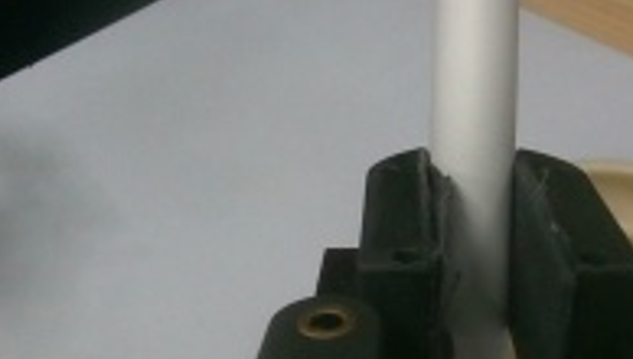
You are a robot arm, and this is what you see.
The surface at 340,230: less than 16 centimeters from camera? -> No.
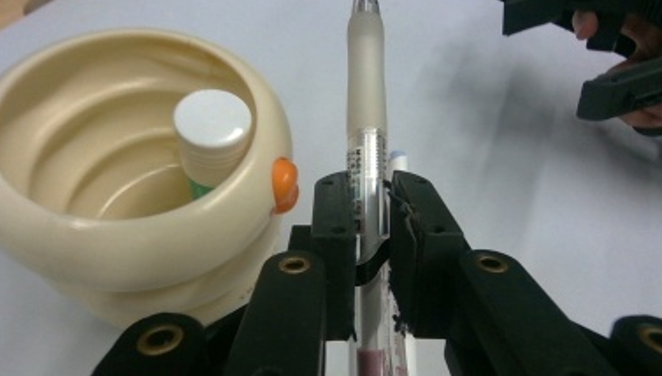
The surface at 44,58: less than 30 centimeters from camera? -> Yes.
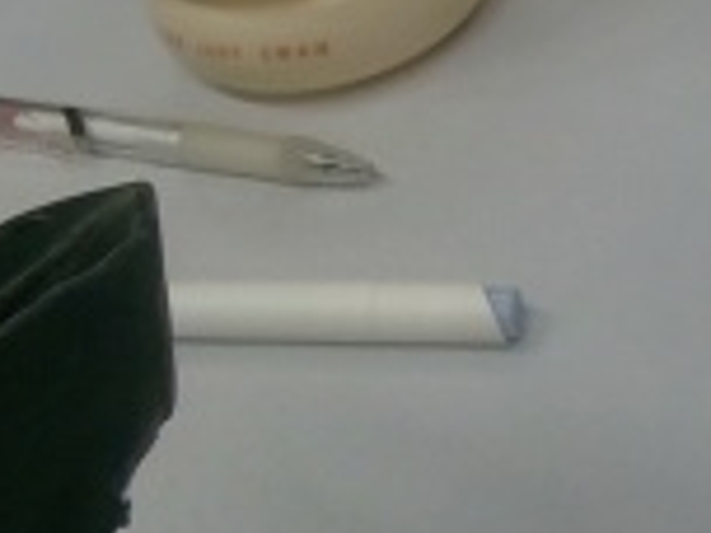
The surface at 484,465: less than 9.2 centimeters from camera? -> No.
